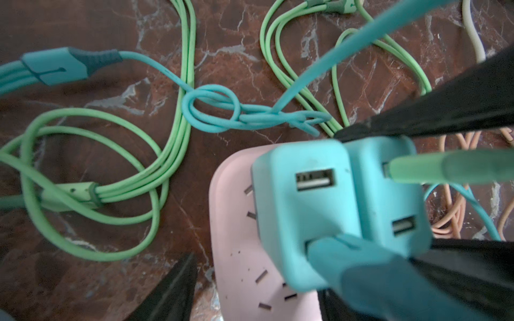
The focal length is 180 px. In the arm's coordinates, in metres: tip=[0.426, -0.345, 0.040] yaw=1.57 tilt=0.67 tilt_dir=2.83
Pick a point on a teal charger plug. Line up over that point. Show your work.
Teal charger plug: at (324, 190)
Spot straight below the gripper: (254, 264)
Error right in the picture ≈ 0.009 m
Error up in the picture ≈ 0.035 m
Picture right, in the arm's axes = (cos(yaw), sin(yaw)) = (cos(1.57), sin(1.57)) = (0.001, 1.000)
Picture up, in the arm's axes = (-sin(yaw), cos(yaw)) = (-1.000, 0.001)
Move = error right × picture right + error up × picture up = 0.009 × (0.001, 1.000) + 0.035 × (-1.000, 0.001) = (-0.035, 0.009) m
Goal = tip + move = (0.426, -0.345) + (-0.035, 0.009) = (0.391, -0.336) m
Length of the move = √((-0.035)² + 0.009²) = 0.036 m
Already lined up (within 0.02 m)? 0.036 ≥ 0.02, so no
